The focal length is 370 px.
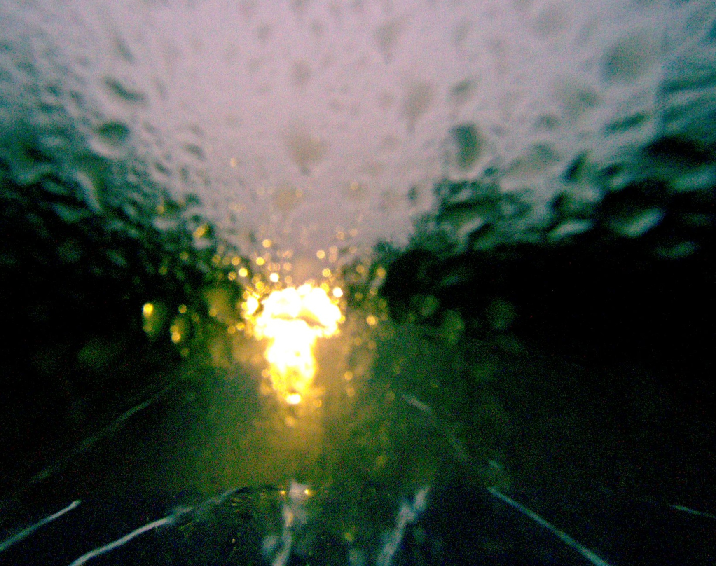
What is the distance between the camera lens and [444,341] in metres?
12.7

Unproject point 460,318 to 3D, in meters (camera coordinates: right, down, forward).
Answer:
(5.23, 1.93, 20.79)

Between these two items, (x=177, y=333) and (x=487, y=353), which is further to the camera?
(x=177, y=333)

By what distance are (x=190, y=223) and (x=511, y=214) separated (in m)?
47.6

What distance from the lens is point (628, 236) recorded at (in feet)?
46.1

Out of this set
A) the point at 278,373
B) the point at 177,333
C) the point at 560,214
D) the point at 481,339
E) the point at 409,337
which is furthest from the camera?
the point at 177,333

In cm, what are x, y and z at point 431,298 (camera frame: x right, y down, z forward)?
(521, 125, 2895)

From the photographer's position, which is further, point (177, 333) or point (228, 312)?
point (228, 312)

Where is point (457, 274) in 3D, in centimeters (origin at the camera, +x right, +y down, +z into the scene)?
(674, -49, 2759)

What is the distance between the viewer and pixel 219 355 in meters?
10.1

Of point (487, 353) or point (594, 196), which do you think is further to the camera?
point (594, 196)

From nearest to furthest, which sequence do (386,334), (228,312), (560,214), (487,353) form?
(487,353)
(386,334)
(560,214)
(228,312)

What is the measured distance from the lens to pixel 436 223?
113 ft

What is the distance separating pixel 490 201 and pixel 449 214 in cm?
304

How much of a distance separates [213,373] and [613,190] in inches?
554

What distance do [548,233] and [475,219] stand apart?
47.8ft

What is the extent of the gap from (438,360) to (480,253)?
20.1 meters

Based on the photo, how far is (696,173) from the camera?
40.6ft

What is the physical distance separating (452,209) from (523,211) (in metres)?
5.44

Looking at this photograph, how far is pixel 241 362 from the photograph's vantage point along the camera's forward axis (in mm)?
9021

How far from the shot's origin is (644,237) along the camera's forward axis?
43.7 ft

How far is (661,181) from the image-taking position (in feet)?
43.4

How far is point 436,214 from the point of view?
36.0m
